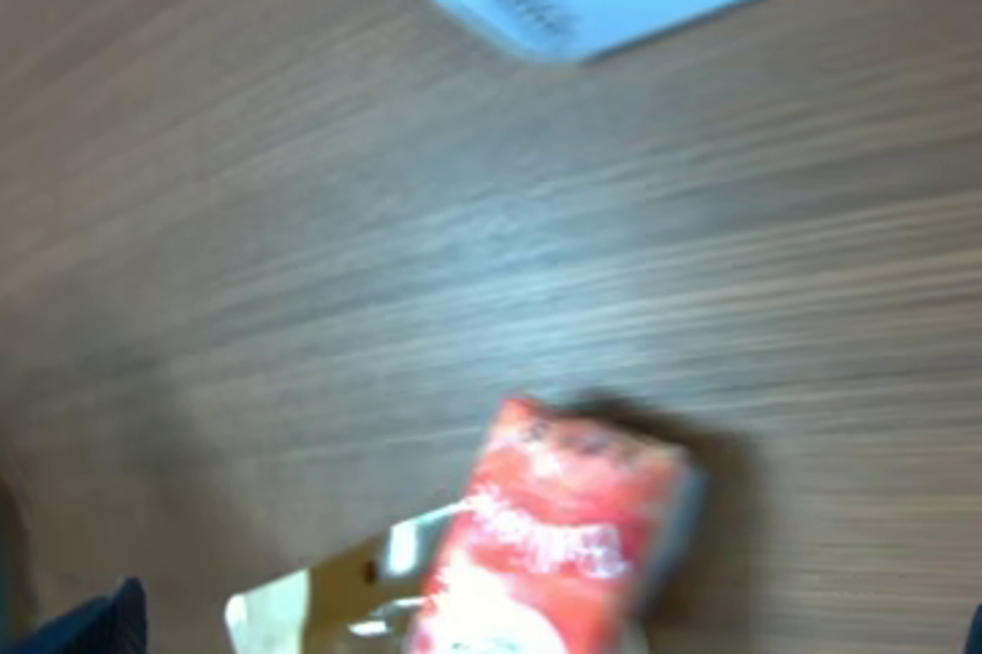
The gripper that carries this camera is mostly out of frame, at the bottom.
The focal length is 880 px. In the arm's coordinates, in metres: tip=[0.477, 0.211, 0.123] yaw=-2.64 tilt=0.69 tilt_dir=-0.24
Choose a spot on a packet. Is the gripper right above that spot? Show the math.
Packet: at (568, 535)
Going straight down, the gripper lands at: (847, 474)
Error right in the image ~ -0.054 m
Error up in the image ~ -0.014 m
Image right, in the arm's axes = (cos(yaw), sin(yaw)) = (cos(-2.64), sin(-2.64)) = (-0.877, -0.481)
Image up, in the arm's axes = (-sin(yaw), cos(yaw)) = (0.481, -0.877)
Move = error right * image right + error up * image up = -0.054 * (-0.877, -0.481) + (-0.014) * (0.481, -0.877) = (0.041, 0.038) m
Target = tip + move = (0.477, 0.211) + (0.041, 0.038) = (0.518, 0.249) m
Distance to move = sqrt(0.041**2 + 0.038**2) = 0.056 m
Lined up (within 0.02 m)? 0.056 >= 0.02, so no
